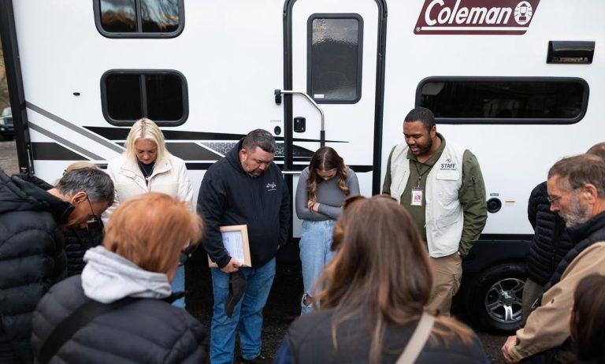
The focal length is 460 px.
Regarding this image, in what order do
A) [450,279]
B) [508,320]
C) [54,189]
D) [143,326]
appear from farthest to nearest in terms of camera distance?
[508,320] → [450,279] → [54,189] → [143,326]

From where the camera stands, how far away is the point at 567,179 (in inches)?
81.4

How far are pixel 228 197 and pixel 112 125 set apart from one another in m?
1.24

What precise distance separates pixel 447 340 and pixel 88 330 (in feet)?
3.38

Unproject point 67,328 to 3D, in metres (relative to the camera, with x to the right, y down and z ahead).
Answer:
(-0.71, 0.44, 1.40)

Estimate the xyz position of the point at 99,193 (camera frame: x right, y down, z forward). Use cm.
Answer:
(-101, 6, 232)

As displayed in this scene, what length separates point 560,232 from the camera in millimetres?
2557

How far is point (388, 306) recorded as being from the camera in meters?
1.25

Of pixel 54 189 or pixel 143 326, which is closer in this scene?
pixel 143 326

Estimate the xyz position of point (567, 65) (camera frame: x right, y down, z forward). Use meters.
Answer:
(1.98, -0.87, 3.47)

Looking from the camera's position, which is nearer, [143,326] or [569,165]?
[143,326]

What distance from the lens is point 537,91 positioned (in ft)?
11.6

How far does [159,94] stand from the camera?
3543mm

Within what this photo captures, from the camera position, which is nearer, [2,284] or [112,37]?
[2,284]

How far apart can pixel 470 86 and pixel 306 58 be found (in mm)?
1260

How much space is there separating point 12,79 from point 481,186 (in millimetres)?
3447

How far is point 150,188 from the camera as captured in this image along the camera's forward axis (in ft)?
10.3

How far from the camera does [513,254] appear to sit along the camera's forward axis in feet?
12.1

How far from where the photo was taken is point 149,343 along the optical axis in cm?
135

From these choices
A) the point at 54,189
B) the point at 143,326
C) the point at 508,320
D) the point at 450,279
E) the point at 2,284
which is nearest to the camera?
the point at 143,326

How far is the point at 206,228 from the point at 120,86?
1.41 m

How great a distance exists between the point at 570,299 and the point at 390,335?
1.05 meters

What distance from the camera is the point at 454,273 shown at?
128 inches
